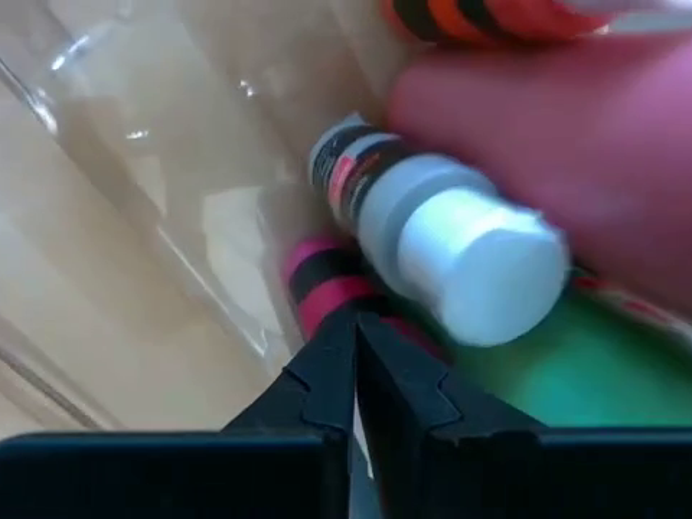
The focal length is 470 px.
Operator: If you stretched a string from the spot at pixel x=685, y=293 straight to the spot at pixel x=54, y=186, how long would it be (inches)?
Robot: approx 6.8 inches
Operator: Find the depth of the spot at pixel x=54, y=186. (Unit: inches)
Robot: Estimated at 5.9 inches.
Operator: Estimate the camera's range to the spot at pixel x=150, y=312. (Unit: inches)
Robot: About 7.0 inches from the camera.
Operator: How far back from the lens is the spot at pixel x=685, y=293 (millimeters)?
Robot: 79 millimeters.
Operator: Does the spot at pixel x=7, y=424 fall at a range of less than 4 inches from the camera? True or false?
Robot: False.
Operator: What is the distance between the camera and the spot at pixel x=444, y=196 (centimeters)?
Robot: Roughly 10.2 centimeters from the viewpoint.
